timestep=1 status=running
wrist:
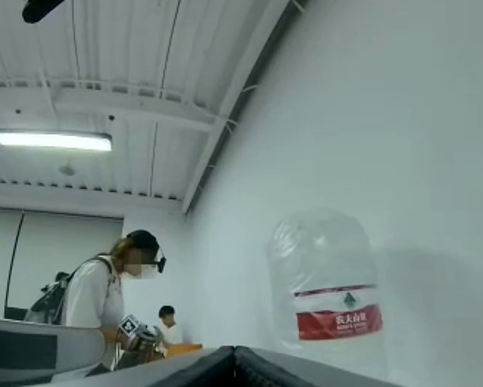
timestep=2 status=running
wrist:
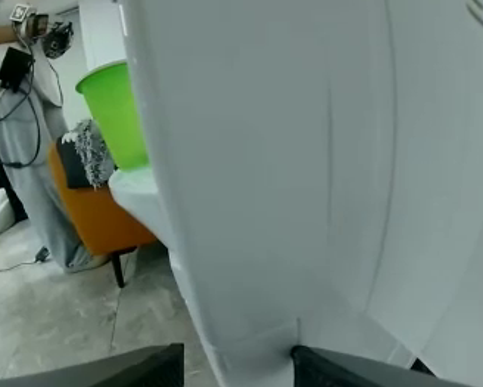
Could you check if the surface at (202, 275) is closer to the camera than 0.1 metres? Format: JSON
{"result": true}

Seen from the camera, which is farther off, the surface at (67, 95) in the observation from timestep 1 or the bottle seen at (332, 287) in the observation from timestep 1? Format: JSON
{"result": "surface at (67, 95) in the observation from timestep 1"}

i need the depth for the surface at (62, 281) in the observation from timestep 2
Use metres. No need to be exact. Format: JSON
{"result_m": 0.8}

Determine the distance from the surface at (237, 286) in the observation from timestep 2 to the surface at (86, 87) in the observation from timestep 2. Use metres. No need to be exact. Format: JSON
{"result_m": 0.2}

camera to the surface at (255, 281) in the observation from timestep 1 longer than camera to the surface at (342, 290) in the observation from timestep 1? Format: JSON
{"result": true}

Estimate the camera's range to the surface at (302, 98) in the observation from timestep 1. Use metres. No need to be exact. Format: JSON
{"result_m": 1.1}

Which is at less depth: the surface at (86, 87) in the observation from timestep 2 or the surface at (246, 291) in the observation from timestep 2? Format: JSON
{"result": "surface at (246, 291) in the observation from timestep 2"}

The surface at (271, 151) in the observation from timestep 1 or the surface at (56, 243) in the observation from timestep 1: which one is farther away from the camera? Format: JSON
{"result": "surface at (56, 243) in the observation from timestep 1"}

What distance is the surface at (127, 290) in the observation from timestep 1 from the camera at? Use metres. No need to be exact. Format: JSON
{"result_m": 2.6}

